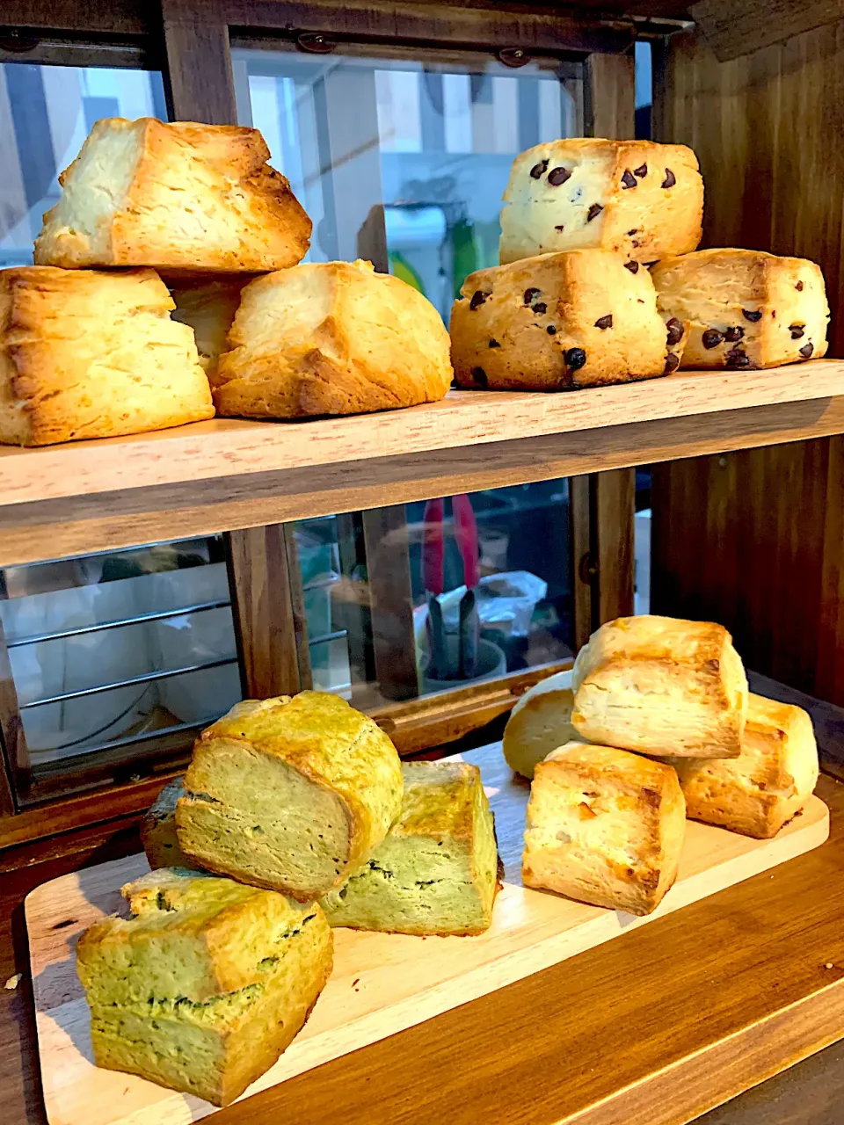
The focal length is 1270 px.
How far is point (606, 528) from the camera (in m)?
0.590
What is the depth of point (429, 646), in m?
0.580
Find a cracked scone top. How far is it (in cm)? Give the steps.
Pixel: (290, 794)
Opposite edges: (178, 830), (398, 759)
Size in pixels = √((398 − 178)² + (830 − 759)²) = 231 px
True size ≈ 7.3 cm
Depth = focal length × true size ÷ size in pixels = 1270 × 7.3 ÷ 231 = 40.1 cm
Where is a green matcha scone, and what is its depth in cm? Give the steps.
Pixel: (200, 981)
Opposite edges: (92, 1015), (331, 943)
Size in pixels = √((331 − 92)² + (1015 − 943)²) = 250 px
True size ≈ 7.4 cm
Depth = focal length × true size ÷ size in pixels = 1270 × 7.4 ÷ 250 = 37.6 cm
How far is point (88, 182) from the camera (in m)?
0.362
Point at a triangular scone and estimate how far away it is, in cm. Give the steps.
Pixel: (172, 200)
Opposite edges: (60, 200), (302, 209)
Size in pixels = √((302 − 60)² + (209 − 200)²) = 242 px
True size ≈ 7.0 cm
Depth = focal length × true size ÷ size in pixels = 1270 × 7.0 ÷ 242 = 36.7 cm
